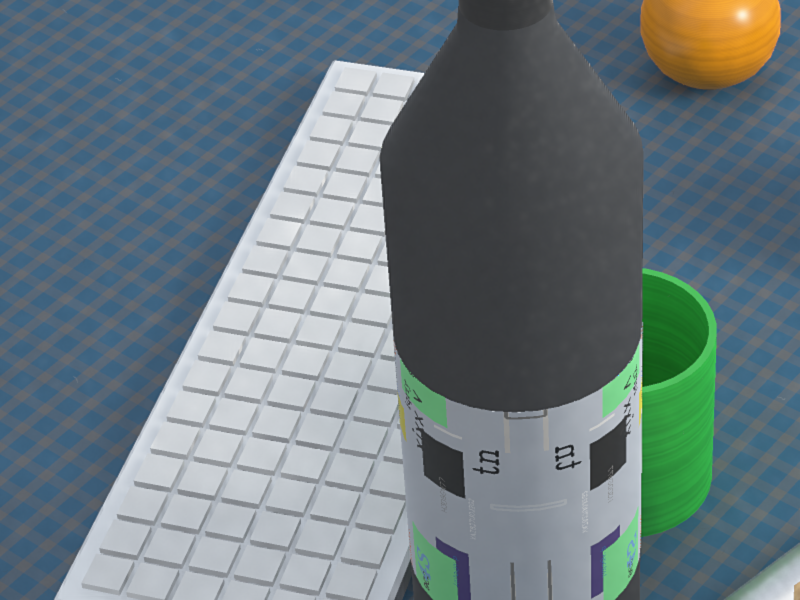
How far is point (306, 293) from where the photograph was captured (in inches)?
45.78

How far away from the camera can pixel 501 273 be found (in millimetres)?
864

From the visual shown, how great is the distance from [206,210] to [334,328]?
0.121m

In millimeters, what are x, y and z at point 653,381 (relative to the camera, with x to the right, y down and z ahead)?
(105, 34, 1103)

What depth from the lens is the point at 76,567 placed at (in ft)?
3.464

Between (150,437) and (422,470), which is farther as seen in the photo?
(150,437)

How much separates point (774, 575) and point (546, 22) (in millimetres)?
279

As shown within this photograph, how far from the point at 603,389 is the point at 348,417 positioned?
0.216 metres

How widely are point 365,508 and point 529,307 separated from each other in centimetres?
21.6

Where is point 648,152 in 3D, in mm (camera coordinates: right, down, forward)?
(116, -69, 1247)

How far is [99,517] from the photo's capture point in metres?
1.075

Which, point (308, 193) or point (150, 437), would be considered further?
point (308, 193)

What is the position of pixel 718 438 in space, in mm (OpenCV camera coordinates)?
(133, 58, 1108)

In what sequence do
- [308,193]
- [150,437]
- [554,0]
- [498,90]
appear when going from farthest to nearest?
[554,0]
[308,193]
[150,437]
[498,90]

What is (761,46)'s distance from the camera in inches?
49.16

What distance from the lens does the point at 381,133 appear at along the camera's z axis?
1.242 metres

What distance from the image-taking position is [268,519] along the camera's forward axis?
41.93 inches

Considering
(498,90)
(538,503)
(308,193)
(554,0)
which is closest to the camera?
(498,90)

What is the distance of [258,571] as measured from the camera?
1.045 m

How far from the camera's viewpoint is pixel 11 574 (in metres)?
1.074

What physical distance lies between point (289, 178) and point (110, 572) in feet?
0.806

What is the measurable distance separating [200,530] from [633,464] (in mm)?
198

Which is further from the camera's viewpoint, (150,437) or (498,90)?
(150,437)
